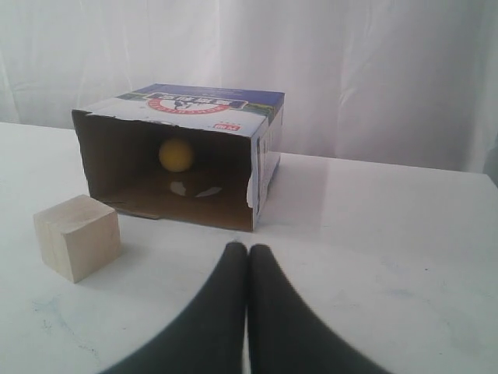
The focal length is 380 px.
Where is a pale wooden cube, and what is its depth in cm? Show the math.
Position in the image: (78, 236)
Endpoints: (41, 254), (117, 221)
Apparent size = sqrt((117 - 41)^2 + (254 - 221)^2) = 83 px
Physical size: about 8.9 cm
Distance = focal length * physical size / apparent size = 380 * 8.9 / 83 = 40.7 cm
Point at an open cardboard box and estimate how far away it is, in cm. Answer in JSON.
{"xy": [206, 105], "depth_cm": 55.9}
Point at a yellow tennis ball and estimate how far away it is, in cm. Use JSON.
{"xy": [177, 154], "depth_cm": 65.5}
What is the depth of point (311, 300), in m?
0.389
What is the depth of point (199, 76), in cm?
82.6
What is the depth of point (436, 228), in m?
0.516
